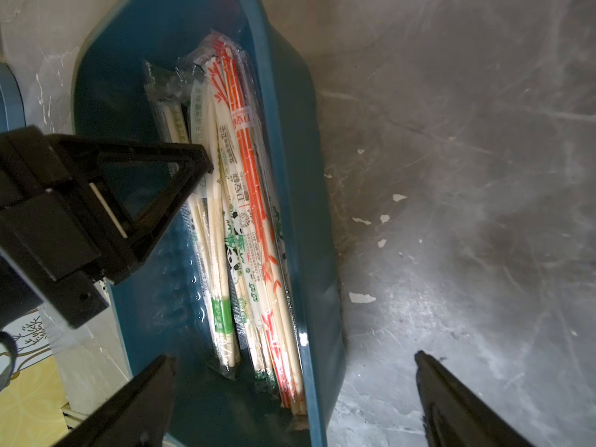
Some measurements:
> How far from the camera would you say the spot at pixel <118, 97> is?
16.9 centimeters
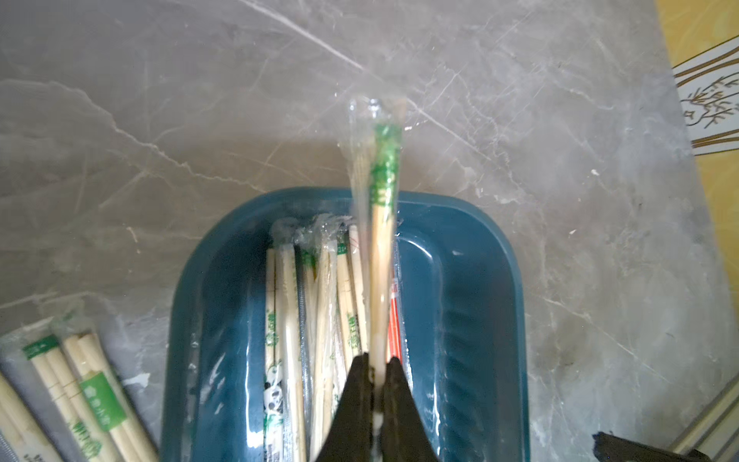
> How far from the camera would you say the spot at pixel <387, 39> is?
19.7 centimeters
